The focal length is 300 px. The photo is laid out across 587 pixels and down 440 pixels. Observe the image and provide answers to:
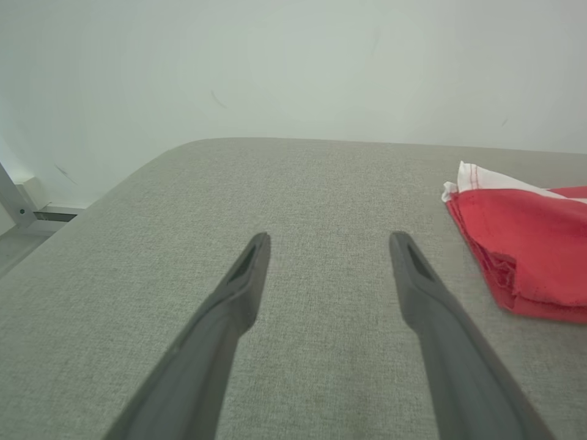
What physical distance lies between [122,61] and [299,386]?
721 millimetres

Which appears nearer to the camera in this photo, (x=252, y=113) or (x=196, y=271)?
(x=196, y=271)

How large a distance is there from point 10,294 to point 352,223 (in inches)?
11.39

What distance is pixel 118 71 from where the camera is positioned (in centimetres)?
65.2

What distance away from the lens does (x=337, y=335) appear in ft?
0.629

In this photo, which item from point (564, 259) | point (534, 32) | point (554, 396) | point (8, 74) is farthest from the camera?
point (8, 74)

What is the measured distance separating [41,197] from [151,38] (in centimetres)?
52.6

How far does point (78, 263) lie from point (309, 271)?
20.3 centimetres

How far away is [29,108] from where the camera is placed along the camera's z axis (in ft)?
2.379

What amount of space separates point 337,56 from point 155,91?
1.269ft

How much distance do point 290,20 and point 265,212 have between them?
44.2cm

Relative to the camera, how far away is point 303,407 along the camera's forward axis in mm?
162

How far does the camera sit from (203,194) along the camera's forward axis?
1.126ft

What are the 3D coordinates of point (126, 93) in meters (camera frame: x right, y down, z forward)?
(-0.354, -0.271, 0.672)

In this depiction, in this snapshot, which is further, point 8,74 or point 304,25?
point 8,74

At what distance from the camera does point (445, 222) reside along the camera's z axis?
0.265 m

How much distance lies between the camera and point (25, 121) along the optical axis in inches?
29.29

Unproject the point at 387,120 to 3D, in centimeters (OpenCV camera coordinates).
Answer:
(19.8, -21.0, 61.3)

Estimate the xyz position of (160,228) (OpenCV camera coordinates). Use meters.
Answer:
(-0.127, 0.009, 0.298)

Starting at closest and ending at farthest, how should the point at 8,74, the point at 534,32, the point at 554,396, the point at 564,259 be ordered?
the point at 554,396
the point at 564,259
the point at 534,32
the point at 8,74

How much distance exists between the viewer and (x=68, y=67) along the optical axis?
2.175 ft

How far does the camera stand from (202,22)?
58.1 centimetres
